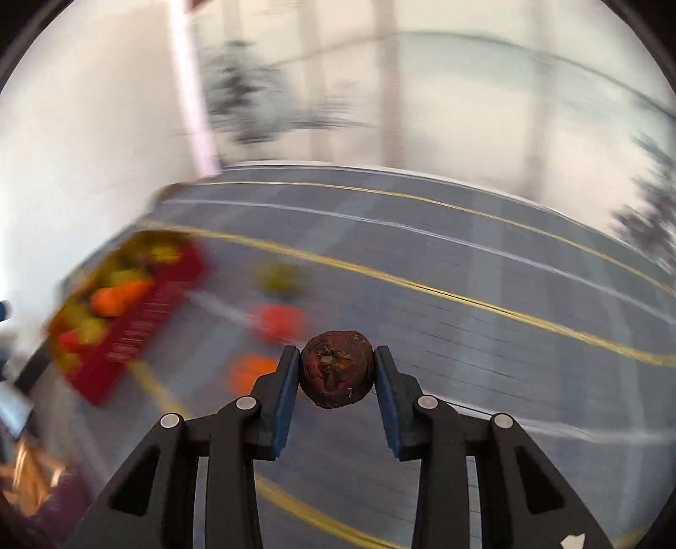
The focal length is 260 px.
- What depth would a depth sensor at the camera report for the blue plaid tablecloth @ (465, 317)? Use a full sentence.
- From the lens, the blue plaid tablecloth @ (465, 317) is about 22.0 cm away.
- What depth would a depth sensor at the camera report for the dark brown wrinkled fruit @ (336, 370)? Use a full sentence.
- From the lens, the dark brown wrinkled fruit @ (336, 370) is about 10.4 cm away.
- What depth would a depth sensor at the camera report for point (173, 328)? Use a full sentence.
- From the lens, point (173, 328) is about 23.8 cm away.
- What depth would a depth sensor at the camera report for point (369, 67)? Use a full sentence.
- From the lens, point (369, 67) is about 68.4 cm away.
- What depth would a depth sensor at the camera report for point (560, 281)? Use a full sentence.
- From the lens, point (560, 281) is about 23.9 cm away.
- What depth would a depth sensor at the camera report for point (129, 350)? Use a full sentence.
- From the lens, point (129, 350) is about 19.5 cm away.
